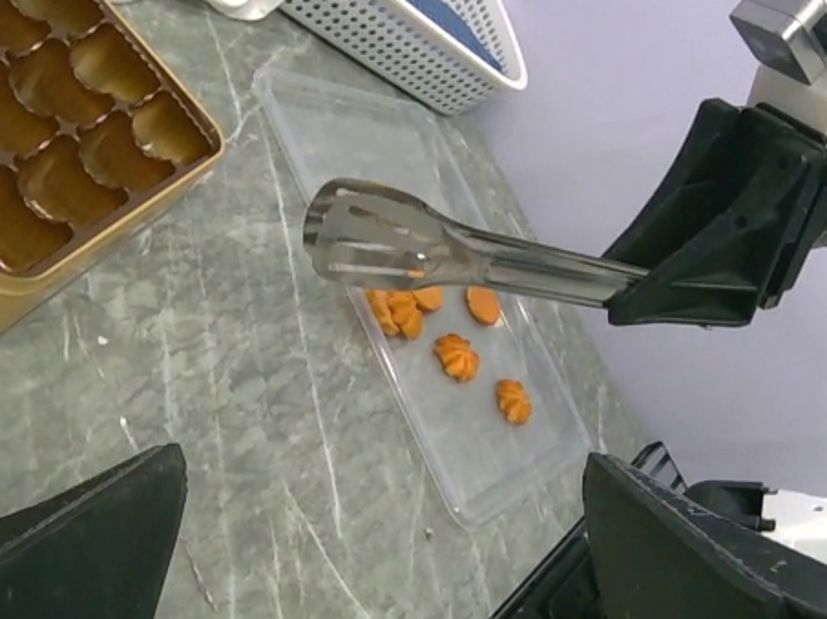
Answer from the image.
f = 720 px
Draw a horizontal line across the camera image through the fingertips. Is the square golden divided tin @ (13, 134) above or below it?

Above

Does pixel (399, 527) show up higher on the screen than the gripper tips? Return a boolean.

False

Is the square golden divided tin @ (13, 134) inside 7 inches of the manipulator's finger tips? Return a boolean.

False

